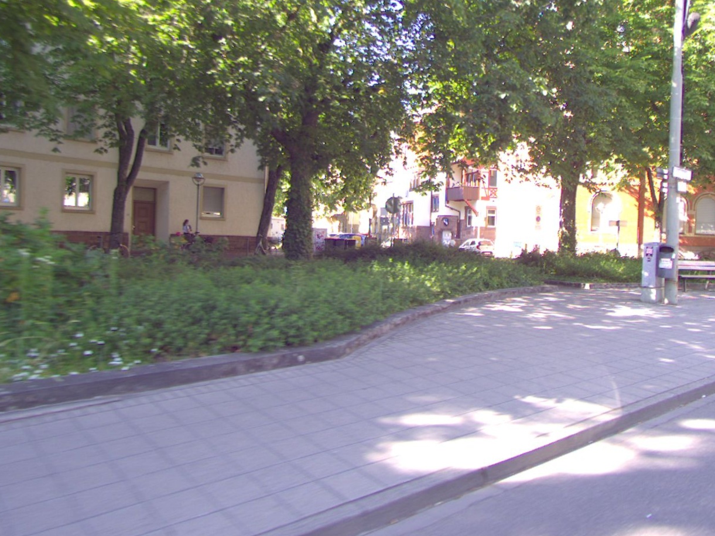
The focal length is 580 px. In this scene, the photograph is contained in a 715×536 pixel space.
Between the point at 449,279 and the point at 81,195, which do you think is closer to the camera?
the point at 449,279

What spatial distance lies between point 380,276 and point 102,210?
802 inches

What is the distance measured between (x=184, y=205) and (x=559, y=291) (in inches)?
803

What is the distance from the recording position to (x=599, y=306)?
1129 cm

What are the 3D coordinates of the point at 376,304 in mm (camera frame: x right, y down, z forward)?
(236, 438, 7285)

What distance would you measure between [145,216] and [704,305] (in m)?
23.9

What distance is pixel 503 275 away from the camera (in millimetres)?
13054

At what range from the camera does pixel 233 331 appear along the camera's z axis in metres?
5.90

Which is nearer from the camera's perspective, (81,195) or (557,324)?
(557,324)

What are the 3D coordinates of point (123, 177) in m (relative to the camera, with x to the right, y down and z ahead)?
(-9.05, -3.40, 22.28)

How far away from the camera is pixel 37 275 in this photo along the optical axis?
5.92 meters

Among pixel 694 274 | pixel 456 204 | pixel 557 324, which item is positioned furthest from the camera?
pixel 456 204

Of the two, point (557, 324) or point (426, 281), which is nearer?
point (557, 324)

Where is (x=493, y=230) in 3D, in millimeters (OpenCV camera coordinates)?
(13462, -3612, 57618)

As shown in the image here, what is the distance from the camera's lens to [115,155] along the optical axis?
85.8 feet

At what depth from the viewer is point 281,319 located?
19.7 feet

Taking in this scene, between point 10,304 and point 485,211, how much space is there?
179 ft

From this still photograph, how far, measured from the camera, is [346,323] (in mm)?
6696

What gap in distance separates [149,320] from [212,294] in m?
0.90

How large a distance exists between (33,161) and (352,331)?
71.4 ft

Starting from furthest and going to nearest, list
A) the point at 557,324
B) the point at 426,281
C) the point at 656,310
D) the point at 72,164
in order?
the point at 72,164
the point at 656,310
the point at 426,281
the point at 557,324

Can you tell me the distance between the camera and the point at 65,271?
6.25m

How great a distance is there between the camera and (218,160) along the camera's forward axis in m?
29.8
